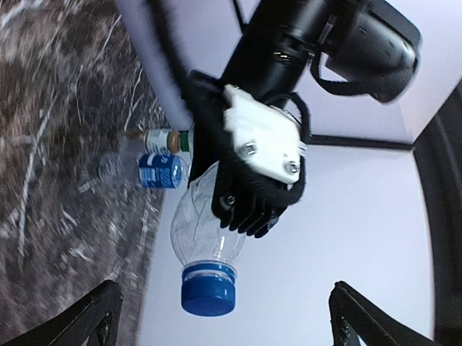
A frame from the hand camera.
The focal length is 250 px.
the short bottle at 160,139 forward separation from fingertips along the gripper's pointing direction - 40.2 centimetres
sideways alignment to the blue-labelled bottle at 160,171 - left by 11.3 centimetres
depth at the blue cap at 208,290 - 11.5 centimetres
